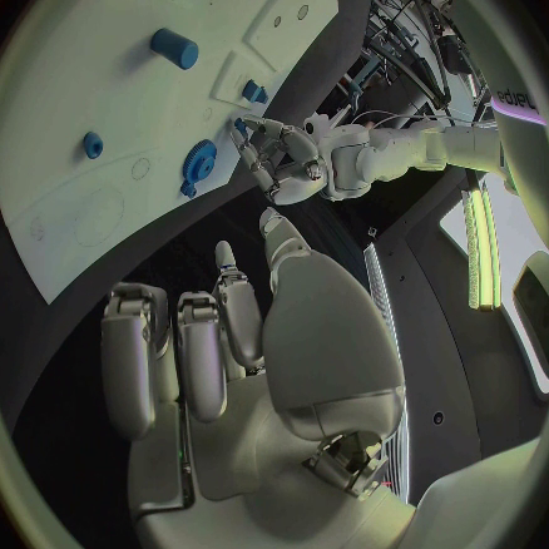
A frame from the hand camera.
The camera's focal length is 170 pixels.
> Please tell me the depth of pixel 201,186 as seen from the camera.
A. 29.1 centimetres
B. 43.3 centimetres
A
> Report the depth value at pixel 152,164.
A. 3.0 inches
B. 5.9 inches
B
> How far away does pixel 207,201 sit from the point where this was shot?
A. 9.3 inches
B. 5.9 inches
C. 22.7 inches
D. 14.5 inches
D
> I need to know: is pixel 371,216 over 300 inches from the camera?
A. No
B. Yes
A
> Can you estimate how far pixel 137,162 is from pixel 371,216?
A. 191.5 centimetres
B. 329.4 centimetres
B
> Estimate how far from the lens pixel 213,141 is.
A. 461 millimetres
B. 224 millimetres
B
